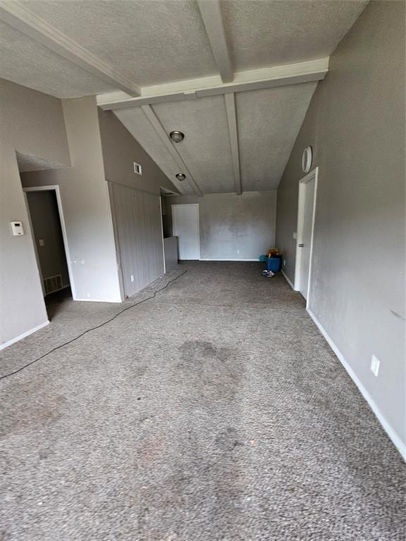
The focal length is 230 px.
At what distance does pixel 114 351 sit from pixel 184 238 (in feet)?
18.1

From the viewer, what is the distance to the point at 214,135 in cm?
414

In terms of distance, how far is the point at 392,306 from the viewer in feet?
4.61

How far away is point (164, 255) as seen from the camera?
5730mm

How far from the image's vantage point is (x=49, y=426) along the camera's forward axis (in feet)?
5.14

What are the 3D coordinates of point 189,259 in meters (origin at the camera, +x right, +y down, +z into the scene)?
(-0.43, -0.36, 7.67)

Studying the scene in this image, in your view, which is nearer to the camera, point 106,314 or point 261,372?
point 261,372

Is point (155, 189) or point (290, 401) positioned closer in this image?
point (290, 401)

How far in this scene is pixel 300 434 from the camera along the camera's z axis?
146cm

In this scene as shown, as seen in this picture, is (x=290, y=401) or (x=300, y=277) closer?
(x=290, y=401)

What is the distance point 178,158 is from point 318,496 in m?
5.19

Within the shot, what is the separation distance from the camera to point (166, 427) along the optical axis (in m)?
1.53

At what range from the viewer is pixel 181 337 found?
2.67 meters

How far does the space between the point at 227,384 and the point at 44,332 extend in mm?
2402

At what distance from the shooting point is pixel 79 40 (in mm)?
2121

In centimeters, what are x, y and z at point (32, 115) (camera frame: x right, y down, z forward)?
(-211, -192, 284)

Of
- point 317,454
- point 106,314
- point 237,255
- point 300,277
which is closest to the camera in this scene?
point 317,454

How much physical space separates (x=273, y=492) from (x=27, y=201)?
501 centimetres

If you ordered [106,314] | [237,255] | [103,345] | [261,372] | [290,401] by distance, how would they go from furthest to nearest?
[237,255]
[106,314]
[103,345]
[261,372]
[290,401]

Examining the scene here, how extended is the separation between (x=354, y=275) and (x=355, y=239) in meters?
0.30

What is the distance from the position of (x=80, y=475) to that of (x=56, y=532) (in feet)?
0.79

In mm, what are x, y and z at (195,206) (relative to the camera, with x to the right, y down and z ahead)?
(-235, -2022, 7305)

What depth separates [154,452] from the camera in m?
1.37
